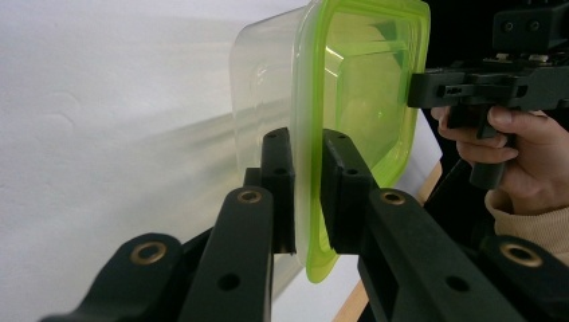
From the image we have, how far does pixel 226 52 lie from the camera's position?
200 millimetres

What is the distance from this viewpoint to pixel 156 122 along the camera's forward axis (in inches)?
5.80

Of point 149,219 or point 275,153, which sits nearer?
point 275,153

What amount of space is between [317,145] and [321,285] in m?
0.122

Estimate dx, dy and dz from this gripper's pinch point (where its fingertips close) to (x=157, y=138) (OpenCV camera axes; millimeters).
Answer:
(-68, -7, 37)

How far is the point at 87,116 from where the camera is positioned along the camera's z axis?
0.414ft

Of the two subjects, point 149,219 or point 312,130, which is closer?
point 312,130

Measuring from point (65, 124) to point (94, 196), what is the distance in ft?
0.107

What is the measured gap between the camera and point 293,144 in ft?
0.345

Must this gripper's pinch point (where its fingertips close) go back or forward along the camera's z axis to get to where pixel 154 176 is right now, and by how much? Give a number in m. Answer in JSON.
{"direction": "forward", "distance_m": 0.030}

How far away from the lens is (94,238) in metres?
0.112

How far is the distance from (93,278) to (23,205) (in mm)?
35

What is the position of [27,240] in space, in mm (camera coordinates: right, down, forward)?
(-88, 27, 99)

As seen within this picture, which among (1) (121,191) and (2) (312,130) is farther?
(1) (121,191)

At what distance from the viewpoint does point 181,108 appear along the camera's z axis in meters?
0.161

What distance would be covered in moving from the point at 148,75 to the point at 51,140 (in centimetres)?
5.8

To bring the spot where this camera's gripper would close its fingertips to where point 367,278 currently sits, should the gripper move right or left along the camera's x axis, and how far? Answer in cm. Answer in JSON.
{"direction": "right", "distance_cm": 1.7}

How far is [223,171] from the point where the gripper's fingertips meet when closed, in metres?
0.070

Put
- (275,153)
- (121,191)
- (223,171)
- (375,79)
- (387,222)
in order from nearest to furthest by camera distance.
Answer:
(387,222)
(275,153)
(121,191)
(223,171)
(375,79)

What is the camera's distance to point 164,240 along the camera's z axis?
61 millimetres

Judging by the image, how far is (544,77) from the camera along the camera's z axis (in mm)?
190

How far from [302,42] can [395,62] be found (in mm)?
120

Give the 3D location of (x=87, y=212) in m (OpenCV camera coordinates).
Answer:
(-0.077, 0.020, 0.114)

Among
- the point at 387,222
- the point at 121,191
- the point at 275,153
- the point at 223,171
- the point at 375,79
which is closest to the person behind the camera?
the point at 387,222

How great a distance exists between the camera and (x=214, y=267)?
5.3 cm

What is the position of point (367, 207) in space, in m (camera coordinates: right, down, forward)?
(0.022, 0.012, 0.077)

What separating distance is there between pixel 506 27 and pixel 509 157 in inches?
4.32
